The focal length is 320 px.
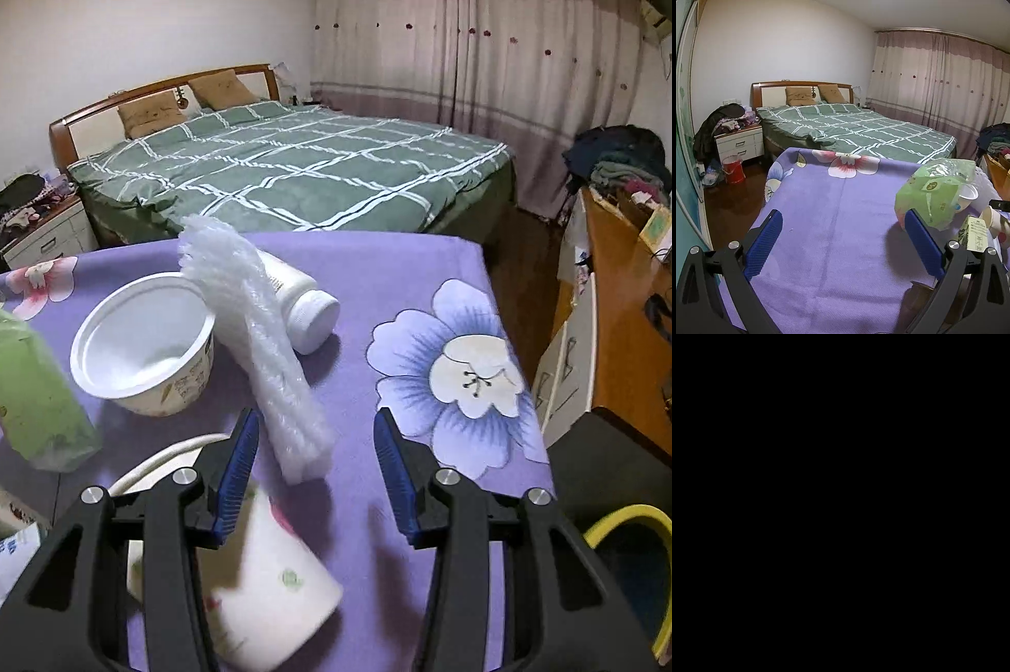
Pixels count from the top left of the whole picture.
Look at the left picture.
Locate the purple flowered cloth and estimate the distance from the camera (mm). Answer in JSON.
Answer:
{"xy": [396, 269], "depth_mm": 245}

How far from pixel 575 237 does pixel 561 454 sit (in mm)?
1256

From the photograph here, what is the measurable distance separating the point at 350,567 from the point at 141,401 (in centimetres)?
13.0

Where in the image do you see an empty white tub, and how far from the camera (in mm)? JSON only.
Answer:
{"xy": [147, 344], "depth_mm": 180}

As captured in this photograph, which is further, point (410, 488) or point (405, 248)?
point (405, 248)

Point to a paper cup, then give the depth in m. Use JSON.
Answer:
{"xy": [267, 585], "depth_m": 0.077}

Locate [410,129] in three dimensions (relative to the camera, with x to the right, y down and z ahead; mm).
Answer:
(447, -1191, 1523)

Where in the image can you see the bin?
(660, 543)

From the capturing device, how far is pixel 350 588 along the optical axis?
0.370ft

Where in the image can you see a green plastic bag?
(24,382)

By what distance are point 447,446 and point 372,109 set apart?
10.533ft

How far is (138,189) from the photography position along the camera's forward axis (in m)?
0.944

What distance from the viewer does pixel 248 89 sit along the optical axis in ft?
6.330

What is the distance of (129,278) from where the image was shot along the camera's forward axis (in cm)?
25.2

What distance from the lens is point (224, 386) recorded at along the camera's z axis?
0.616ft

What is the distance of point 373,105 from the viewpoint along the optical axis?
2.436m

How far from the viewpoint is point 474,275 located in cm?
23.6

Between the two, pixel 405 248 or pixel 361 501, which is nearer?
pixel 361 501

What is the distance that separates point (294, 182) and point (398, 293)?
777mm

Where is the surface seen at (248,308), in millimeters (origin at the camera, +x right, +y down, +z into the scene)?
(-37, -12, 129)

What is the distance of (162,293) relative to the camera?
176 mm

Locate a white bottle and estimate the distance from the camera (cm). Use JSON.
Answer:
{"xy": [310, 306], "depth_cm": 18.3}

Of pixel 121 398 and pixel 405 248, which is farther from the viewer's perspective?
pixel 405 248
